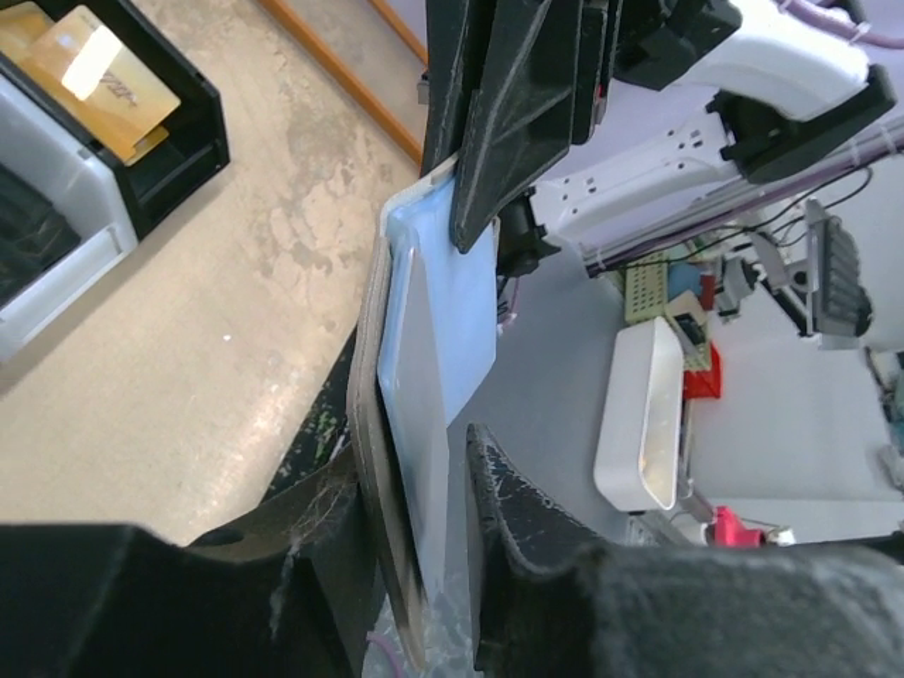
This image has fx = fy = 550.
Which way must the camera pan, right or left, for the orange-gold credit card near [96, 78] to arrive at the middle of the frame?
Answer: left
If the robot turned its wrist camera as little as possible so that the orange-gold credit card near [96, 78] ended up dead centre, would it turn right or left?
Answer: left
